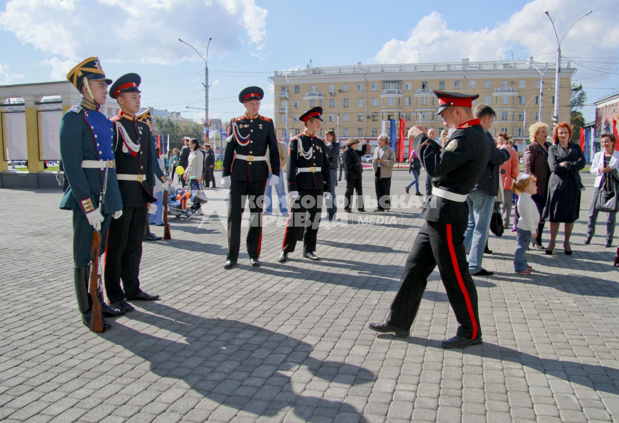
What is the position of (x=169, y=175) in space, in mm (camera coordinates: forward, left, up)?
(26000, 7361, 1869)

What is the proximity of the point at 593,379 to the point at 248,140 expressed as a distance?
15.9 ft

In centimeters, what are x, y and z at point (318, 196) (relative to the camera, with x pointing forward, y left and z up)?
(748, -14, 23)

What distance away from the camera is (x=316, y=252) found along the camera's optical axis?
812cm

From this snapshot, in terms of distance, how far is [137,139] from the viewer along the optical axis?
16.9 feet

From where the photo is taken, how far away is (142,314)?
4.91 metres

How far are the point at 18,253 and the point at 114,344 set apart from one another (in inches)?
182

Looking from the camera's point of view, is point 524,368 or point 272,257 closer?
point 524,368

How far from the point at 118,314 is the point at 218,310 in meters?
0.96

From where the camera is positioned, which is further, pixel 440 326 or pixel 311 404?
pixel 440 326

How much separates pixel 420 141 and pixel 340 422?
7.34ft

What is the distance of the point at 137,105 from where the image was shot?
16.9ft

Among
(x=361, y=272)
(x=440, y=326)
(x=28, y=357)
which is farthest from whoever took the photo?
(x=361, y=272)

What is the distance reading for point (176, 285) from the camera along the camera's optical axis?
5.97m

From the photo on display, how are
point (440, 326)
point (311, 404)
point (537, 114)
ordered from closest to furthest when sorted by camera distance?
point (311, 404) → point (440, 326) → point (537, 114)

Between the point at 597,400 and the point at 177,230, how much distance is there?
28.0ft

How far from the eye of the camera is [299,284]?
6.09 metres

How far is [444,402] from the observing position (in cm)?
318

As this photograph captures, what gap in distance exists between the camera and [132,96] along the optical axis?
5102 mm

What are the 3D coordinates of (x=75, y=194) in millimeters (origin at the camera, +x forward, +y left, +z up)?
(4281, 2022, 150)

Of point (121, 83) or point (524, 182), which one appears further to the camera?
point (524, 182)

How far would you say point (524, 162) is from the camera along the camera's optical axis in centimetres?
804

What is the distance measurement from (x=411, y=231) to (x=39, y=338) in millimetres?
7427
